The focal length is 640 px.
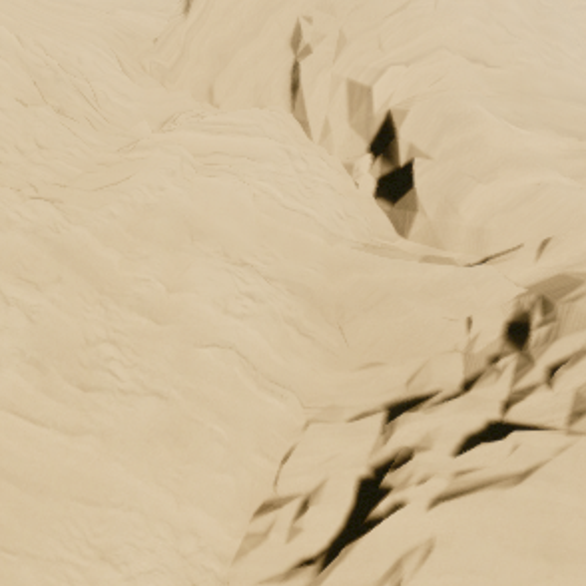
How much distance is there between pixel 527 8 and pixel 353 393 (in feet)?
39.9

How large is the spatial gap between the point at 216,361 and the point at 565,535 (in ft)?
25.1

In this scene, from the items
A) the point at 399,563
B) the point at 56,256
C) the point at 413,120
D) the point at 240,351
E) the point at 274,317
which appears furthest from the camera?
the point at 413,120

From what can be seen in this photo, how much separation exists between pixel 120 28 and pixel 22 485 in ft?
69.0

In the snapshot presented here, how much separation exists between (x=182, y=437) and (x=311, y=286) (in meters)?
5.35

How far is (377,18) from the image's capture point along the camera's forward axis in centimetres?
1812

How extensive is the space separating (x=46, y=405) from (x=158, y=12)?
30.1 metres

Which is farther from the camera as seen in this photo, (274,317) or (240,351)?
(274,317)

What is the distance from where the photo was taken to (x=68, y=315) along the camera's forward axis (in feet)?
43.3

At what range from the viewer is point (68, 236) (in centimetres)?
1359

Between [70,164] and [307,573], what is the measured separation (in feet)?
36.2

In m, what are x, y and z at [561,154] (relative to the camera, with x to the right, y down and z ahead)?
(6.64, -3.49, 16.64)

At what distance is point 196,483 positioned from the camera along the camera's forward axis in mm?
13840

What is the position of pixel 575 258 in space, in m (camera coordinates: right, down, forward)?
(6.63, -0.84, 15.87)

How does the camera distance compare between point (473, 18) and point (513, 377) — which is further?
point (473, 18)

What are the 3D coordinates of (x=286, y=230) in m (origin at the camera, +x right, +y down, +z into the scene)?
(-0.25, -1.70, 17.19)

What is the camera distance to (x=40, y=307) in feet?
41.5

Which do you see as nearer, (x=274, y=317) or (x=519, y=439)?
(x=519, y=439)

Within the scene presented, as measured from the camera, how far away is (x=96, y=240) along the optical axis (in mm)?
14099

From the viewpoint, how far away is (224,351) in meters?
14.5

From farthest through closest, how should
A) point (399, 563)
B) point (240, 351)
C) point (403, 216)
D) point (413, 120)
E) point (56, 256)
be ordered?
point (403, 216) > point (413, 120) > point (240, 351) > point (56, 256) > point (399, 563)

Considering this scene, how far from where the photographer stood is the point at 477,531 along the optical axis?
40.3ft

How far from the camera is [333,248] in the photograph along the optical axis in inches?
691
